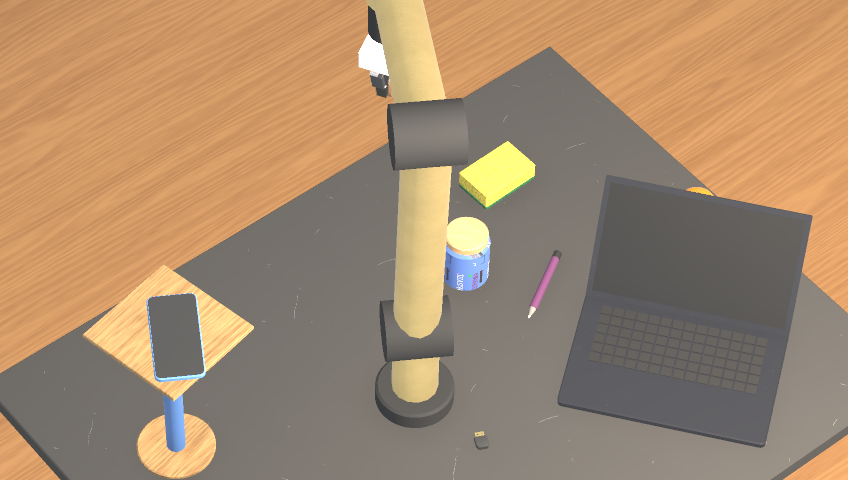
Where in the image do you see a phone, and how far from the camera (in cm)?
[175,337], 458.0 cm

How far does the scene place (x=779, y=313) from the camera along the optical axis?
195.23 inches

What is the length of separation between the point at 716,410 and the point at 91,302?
1578 millimetres

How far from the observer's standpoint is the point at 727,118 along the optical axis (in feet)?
20.82

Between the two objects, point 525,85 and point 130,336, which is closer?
point 130,336

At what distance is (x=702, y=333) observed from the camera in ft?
16.29

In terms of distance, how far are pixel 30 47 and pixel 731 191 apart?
1.44m

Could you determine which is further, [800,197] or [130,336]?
[800,197]

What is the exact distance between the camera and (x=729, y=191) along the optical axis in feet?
20.43

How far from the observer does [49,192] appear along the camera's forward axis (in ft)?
20.30

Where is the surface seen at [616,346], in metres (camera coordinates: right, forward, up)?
(0.299, 4.948, -0.165)

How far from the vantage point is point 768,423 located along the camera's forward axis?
4860 millimetres

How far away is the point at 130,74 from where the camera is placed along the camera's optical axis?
6388 millimetres

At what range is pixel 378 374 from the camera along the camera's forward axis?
4.88 metres

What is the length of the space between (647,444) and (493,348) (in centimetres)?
29.4

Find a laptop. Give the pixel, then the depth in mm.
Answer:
(686,311), 4988 mm

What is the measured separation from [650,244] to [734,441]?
0.34 meters

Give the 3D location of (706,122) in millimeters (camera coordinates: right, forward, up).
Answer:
(562, 6338, 234)

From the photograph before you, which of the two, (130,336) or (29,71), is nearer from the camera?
(130,336)
